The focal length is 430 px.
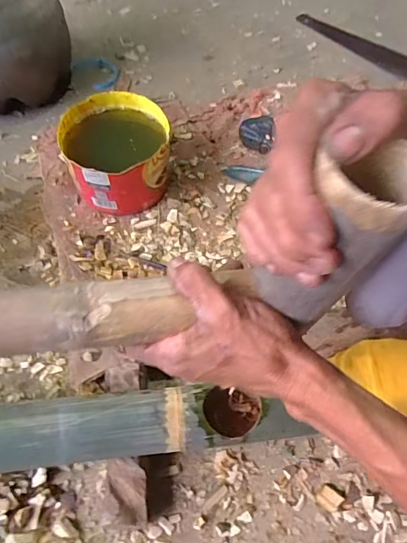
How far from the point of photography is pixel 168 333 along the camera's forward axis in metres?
0.27

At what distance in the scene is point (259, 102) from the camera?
74.1cm

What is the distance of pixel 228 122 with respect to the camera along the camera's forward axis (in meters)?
0.73

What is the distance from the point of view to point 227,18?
2.871ft

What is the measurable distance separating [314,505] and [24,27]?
0.74 metres

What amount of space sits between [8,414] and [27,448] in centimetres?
3.8

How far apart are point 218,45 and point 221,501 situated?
77.4cm

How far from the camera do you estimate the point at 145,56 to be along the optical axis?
0.82 meters

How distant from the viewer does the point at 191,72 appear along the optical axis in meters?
0.80

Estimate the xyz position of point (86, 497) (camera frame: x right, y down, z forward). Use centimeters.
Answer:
(-12.6, 24.3, 46.2)

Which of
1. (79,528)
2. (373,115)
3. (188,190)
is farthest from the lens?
(188,190)

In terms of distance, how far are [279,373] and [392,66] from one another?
771 millimetres

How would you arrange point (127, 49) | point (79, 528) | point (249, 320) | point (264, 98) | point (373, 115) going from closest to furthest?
point (373, 115), point (249, 320), point (79, 528), point (264, 98), point (127, 49)

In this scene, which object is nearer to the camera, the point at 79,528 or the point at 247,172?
the point at 79,528

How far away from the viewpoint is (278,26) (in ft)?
2.80

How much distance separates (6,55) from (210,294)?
1.982 feet

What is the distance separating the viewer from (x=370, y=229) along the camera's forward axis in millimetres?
179

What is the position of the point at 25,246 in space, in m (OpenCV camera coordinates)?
(-0.252, -0.035, 0.612)

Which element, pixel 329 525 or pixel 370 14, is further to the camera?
pixel 370 14

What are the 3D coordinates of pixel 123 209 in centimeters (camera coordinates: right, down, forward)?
(-11.6, -8.9, 62.2)

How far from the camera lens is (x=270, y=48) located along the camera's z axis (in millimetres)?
824

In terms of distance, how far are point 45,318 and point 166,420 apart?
21.2 centimetres
